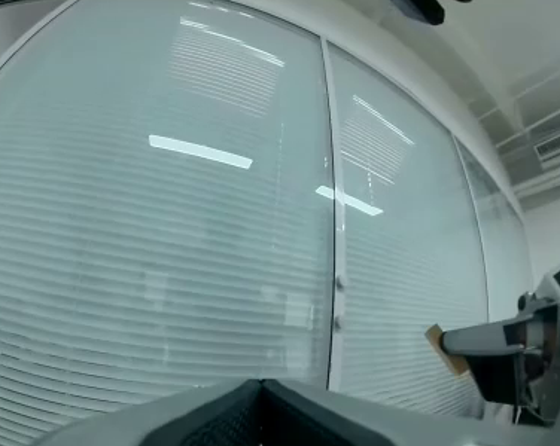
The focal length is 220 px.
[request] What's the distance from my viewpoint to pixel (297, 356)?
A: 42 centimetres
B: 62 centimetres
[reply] A: 42 centimetres
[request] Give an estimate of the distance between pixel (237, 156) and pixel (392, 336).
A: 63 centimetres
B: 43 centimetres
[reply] A: 63 centimetres
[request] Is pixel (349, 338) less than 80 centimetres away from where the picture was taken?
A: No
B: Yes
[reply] B: Yes
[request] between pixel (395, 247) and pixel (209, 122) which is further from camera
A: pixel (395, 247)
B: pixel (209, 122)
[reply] A: pixel (395, 247)
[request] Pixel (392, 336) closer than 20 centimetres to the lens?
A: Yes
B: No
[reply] B: No
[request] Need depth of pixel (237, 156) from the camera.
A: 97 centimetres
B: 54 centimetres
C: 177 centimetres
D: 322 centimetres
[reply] B: 54 centimetres
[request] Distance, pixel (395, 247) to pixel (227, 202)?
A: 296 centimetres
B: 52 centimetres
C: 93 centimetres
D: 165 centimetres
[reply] B: 52 centimetres
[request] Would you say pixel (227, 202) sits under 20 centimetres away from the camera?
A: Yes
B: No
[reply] B: No
